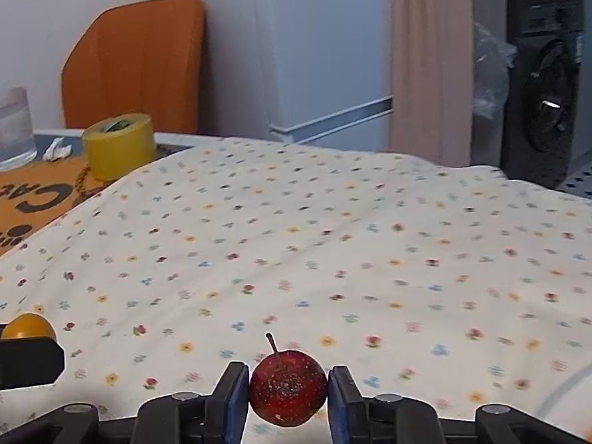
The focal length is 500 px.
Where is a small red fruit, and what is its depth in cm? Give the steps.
Location: (288, 390)
Edge pixels: (265, 420), (304, 353)
Size in the image = sqrt((304 - 265)^2 + (420 - 353)^2) = 78 px
Physical size ≈ 2.2 cm
Distance from the camera = focal length * physical size / size in the image = 500 * 2.2 / 78 = 14.1 cm
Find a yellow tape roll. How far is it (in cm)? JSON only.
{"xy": [118, 145], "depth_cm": 48.7}
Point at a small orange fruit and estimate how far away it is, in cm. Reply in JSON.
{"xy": [28, 327], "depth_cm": 17.9}
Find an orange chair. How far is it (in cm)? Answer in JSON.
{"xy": [135, 61], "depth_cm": 108.5}
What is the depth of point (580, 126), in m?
1.838
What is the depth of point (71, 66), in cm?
113.3
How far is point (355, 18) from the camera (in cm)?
98.8
